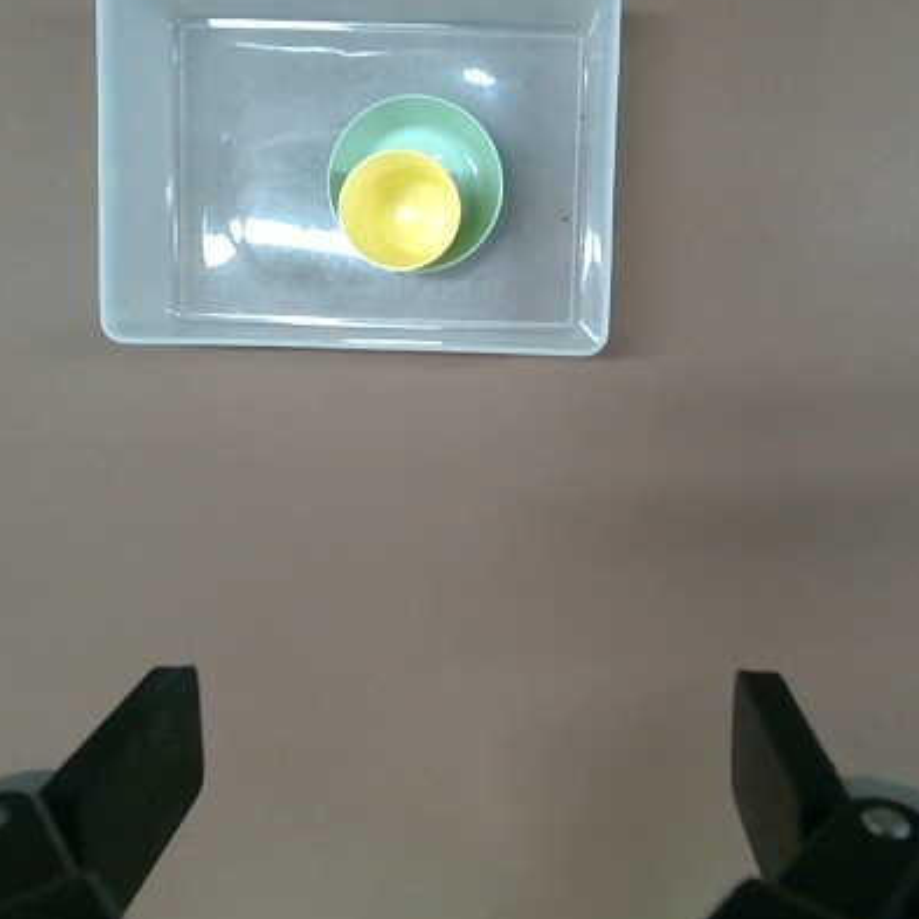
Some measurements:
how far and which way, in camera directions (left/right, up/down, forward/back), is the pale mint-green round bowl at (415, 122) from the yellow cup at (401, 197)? right by 0.1 cm / up by 6.8 cm / forward by 6.8 cm
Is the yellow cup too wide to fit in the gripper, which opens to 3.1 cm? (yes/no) yes
